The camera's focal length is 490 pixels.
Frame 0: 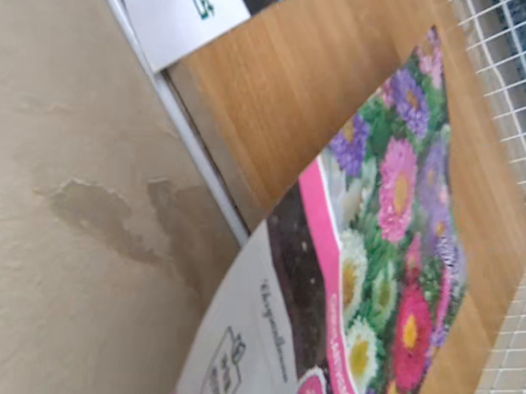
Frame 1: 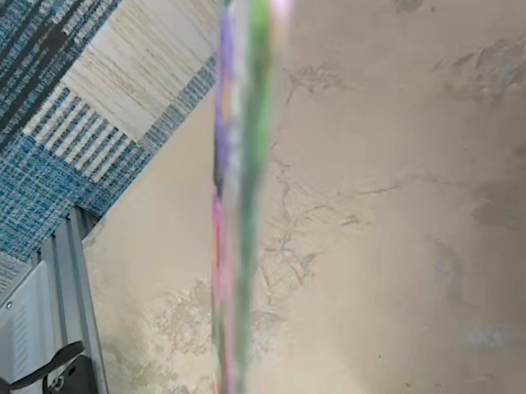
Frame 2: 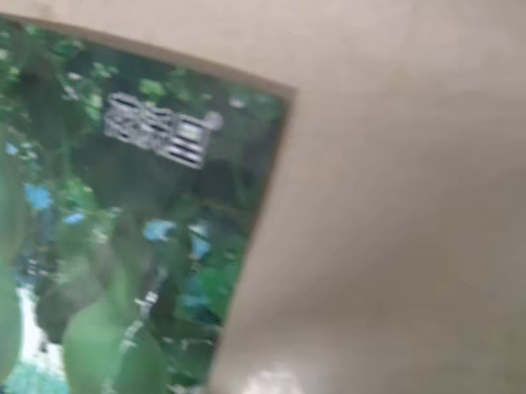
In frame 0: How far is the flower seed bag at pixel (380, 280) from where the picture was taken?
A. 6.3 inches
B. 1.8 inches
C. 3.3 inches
A
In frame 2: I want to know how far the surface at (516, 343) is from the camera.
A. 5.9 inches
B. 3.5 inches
B
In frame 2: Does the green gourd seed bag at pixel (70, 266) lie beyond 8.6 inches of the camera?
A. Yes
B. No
B
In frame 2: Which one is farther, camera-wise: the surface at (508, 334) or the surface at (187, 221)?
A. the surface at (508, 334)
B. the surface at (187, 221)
B
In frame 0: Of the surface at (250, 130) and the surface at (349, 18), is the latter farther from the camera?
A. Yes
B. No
A
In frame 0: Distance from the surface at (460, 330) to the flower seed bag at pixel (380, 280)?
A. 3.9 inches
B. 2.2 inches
A
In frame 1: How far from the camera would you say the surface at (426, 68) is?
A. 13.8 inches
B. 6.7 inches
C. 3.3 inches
A
